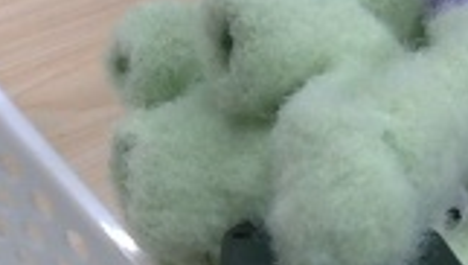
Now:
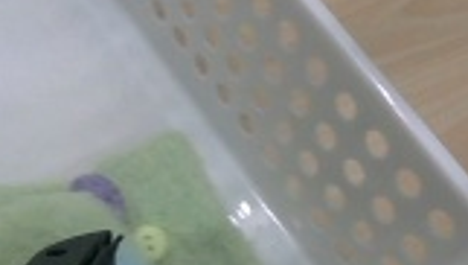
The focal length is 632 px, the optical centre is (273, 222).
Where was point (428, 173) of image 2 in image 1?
[89, 230]
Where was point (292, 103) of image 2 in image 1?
out of view
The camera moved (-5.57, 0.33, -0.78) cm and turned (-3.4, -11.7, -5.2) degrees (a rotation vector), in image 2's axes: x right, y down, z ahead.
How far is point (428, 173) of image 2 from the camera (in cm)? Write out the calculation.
Match in image 1: (89, 230)
Lens distortion: small
With the camera's turn undone = (89, 230) rotated by (3.4, 11.7, 5.2) degrees = (224, 182)
Shift in x = 224 - 428 = -204 px
Pixels from centre = 224 - 273 = -49 px
Depth = (focal length * move right - pixels from centre * move ahead) / shift = (632 * (-5.57) - (-49) * (-0.78)) / (-204) = (-3520.24 - 38.22) / (-204) = -3558.46 / (-204) = 17.4 cm
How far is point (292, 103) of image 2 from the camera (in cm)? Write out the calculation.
Match in image 1: out of view, so can't triangulate
Depth by eye: about 20.8 cm
